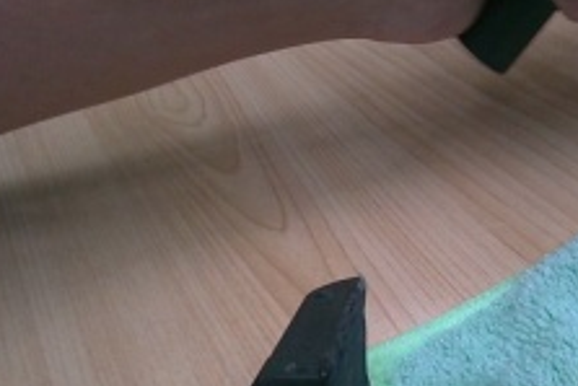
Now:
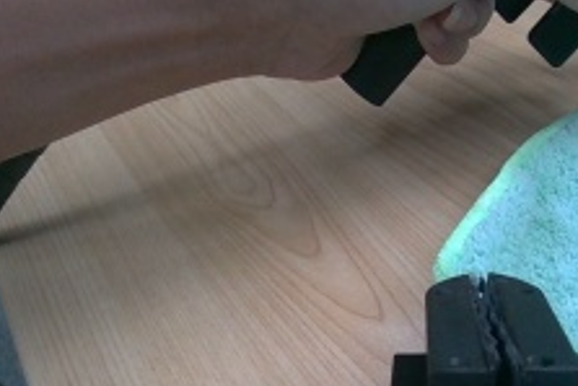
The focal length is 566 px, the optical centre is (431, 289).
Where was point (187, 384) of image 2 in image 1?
[90, 285]
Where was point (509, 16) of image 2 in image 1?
out of view
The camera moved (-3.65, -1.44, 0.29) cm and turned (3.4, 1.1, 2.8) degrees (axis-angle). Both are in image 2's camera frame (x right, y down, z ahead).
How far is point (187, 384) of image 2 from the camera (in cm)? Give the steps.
Same point in image 1: (90, 285)
Lens distortion: small
Corrected for the turn = (90, 285) rotated by (-3.4, -1.1, -2.8) degrees = (75, 336)
Parallax in x = 75 - 187 = -112 px
Pixels from centre = 75 - 431 = -356 px
Depth = (focal length · move right - pixels from centre · move ahead) / parallax = (566 · (-3.65) - (-356) · 0.29) / (-112) = (-2065.9 - (-103.24)) / (-112) = -1962.66 / (-112) = 17.5 cm
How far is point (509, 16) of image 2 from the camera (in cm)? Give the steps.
Same point in image 1: out of view, so can't triangulate
Estimated depth ≈ 22.4 cm
